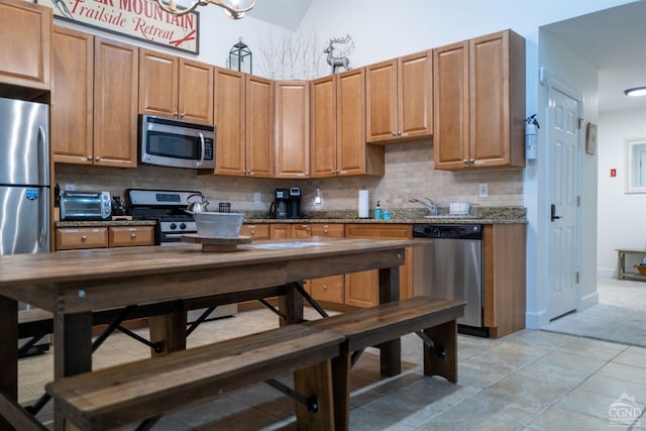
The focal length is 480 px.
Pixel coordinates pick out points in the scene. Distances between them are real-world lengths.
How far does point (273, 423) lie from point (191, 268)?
0.92 meters

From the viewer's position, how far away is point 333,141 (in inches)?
204

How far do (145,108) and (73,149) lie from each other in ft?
2.46

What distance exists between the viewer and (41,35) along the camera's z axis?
11.4ft

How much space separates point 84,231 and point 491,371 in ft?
10.0

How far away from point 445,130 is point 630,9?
5.33 feet

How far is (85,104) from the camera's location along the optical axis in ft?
13.1

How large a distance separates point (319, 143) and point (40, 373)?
11.2 ft

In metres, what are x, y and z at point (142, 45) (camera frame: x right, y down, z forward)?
(-1.77, -1.67, 4.73)

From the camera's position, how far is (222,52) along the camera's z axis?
5.33 m

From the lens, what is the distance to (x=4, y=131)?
325 cm

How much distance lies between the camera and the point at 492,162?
3.95 metres

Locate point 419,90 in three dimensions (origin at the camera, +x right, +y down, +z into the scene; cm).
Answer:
(89, -116, 445)

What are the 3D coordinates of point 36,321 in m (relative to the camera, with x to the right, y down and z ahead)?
(-1.37, 0.51, 2.30)

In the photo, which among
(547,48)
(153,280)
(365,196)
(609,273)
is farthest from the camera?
(609,273)

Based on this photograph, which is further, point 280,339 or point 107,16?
point 107,16

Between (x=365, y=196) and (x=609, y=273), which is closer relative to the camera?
(x=365, y=196)

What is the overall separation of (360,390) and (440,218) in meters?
1.96

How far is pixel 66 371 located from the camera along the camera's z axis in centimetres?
152

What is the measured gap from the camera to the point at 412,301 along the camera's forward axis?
2.79m

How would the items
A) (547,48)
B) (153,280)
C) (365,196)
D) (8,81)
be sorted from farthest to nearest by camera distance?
(365,196) > (547,48) > (8,81) > (153,280)

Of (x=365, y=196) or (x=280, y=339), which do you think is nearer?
(x=280, y=339)

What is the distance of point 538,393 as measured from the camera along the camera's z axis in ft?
8.32
